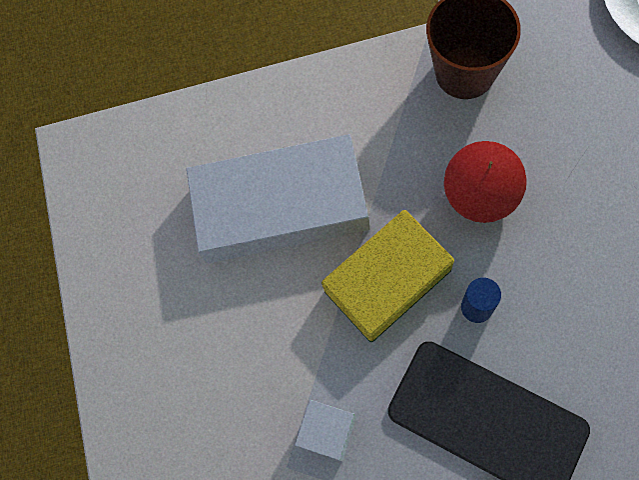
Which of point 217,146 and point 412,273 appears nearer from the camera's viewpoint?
point 412,273

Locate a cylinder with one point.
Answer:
(480, 300)

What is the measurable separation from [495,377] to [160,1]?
1363 mm

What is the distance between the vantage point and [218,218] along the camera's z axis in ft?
2.201

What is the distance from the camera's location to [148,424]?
66.0cm

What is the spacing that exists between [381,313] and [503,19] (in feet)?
0.952

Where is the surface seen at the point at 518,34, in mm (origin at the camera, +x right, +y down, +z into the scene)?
(175, -180, 656)

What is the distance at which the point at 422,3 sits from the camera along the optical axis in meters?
1.655

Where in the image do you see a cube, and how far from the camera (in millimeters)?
(325, 430), 607 millimeters

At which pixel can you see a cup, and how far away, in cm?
(471, 43), 73.1 cm

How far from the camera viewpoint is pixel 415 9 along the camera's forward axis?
5.420ft

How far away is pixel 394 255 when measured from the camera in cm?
65.0

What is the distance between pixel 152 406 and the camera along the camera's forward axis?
664 millimetres

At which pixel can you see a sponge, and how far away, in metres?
(387, 275), 0.645 metres

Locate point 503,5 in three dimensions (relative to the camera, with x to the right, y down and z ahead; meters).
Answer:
(0.165, -0.210, 0.669)

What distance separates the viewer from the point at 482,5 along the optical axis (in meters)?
0.685

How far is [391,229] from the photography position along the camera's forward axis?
0.657 m

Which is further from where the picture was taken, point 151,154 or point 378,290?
point 151,154

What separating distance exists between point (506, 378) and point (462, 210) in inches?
5.89

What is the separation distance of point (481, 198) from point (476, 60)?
0.567 feet

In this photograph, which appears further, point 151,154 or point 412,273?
point 151,154
